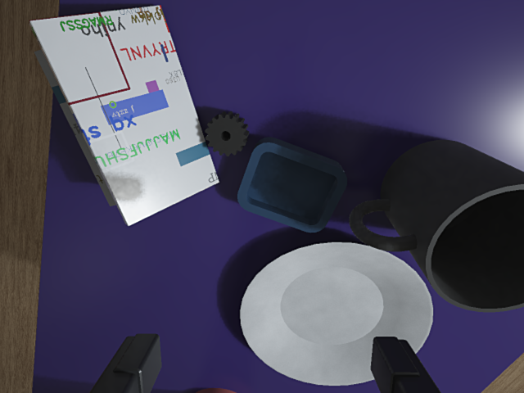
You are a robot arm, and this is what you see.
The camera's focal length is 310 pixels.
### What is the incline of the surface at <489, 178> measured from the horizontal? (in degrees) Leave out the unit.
90

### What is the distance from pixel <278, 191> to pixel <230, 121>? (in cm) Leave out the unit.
8

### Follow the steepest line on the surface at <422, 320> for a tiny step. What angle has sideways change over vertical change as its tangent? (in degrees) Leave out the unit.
60

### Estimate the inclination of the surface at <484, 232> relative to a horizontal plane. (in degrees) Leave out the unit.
90

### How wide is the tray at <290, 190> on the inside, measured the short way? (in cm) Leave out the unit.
5

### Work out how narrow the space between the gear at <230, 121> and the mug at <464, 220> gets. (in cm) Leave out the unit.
10

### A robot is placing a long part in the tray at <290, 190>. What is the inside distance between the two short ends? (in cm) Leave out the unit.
7

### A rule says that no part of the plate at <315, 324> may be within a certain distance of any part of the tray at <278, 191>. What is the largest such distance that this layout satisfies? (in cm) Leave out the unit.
1

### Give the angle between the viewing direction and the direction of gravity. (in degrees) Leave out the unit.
24

